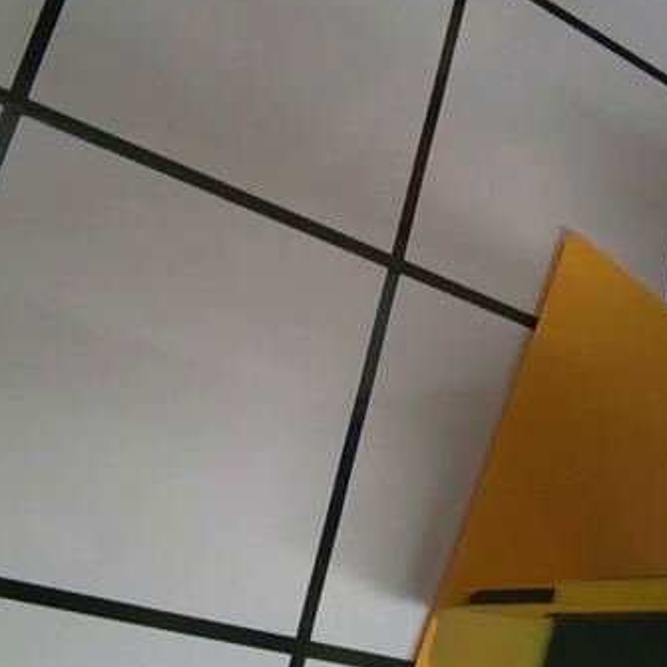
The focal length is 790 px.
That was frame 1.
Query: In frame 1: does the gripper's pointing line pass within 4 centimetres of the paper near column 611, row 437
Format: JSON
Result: {"answer": false}
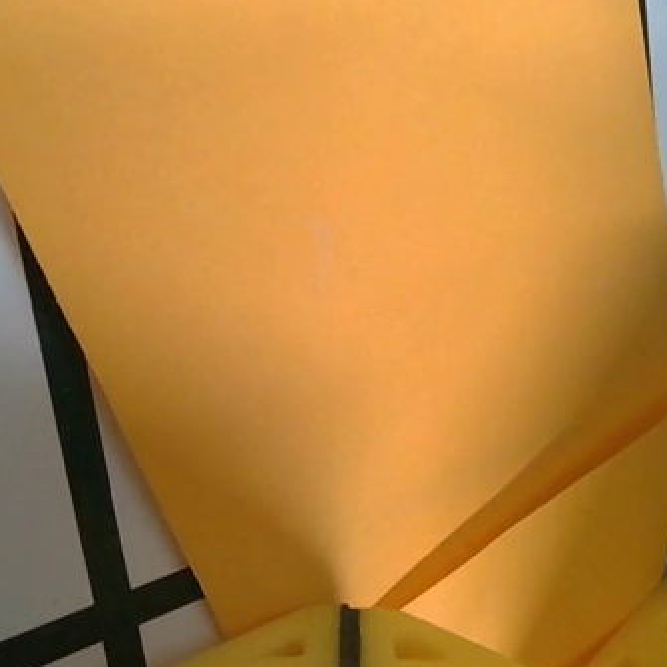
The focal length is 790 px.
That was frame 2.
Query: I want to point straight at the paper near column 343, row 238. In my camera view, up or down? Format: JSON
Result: {"answer": "up"}
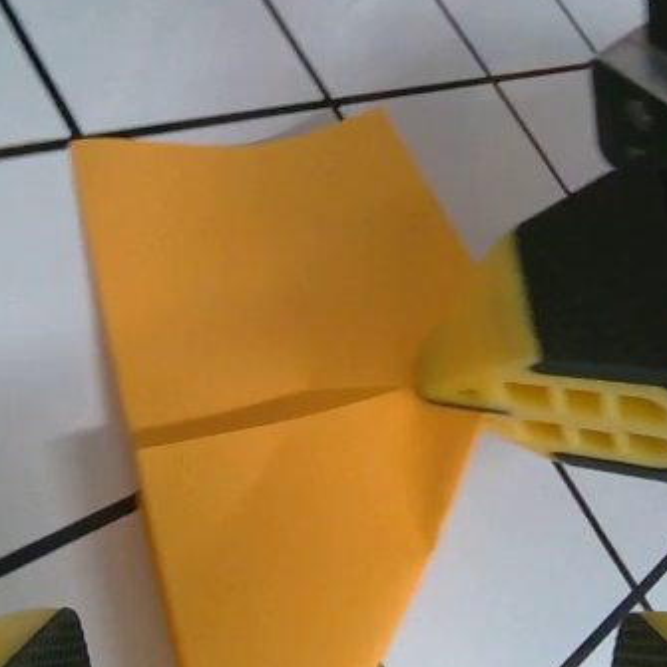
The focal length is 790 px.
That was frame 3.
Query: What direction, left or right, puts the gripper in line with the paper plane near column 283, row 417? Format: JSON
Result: {"answer": "left"}
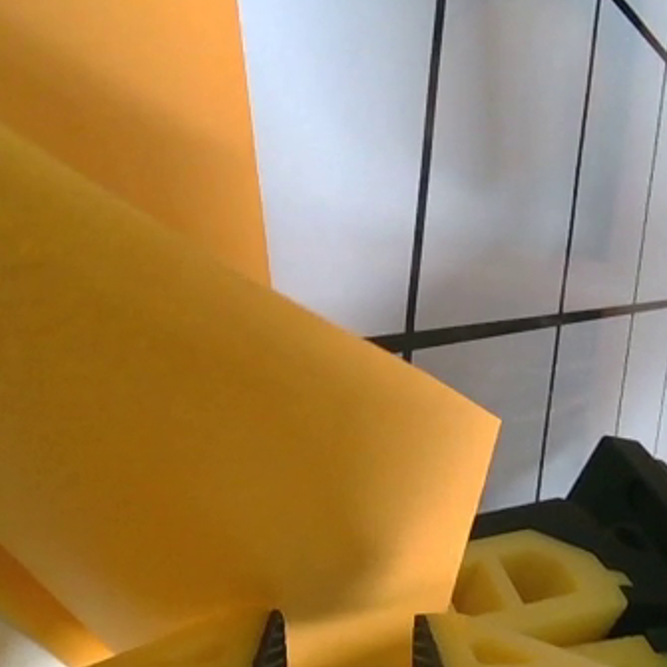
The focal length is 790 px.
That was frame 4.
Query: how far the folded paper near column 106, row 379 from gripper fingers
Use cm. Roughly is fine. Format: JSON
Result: {"answer_cm": 4}
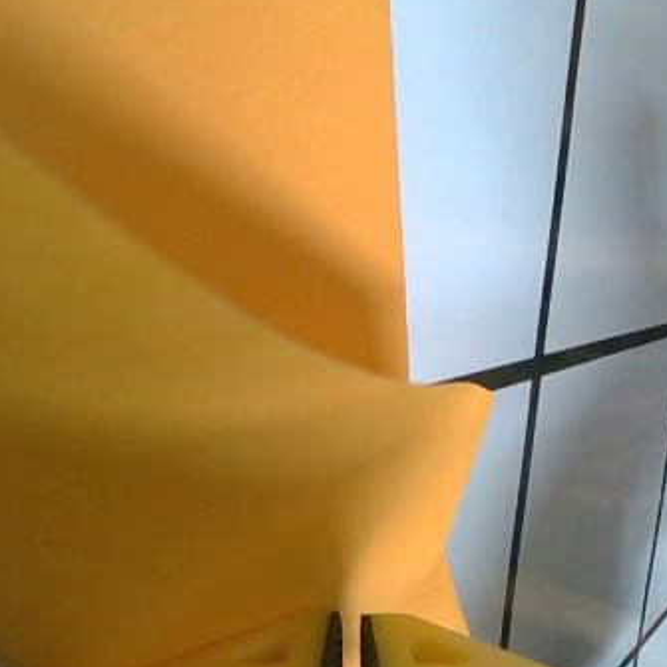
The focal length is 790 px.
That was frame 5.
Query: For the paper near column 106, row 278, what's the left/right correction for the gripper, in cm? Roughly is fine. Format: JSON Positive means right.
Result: {"right_cm": -2}
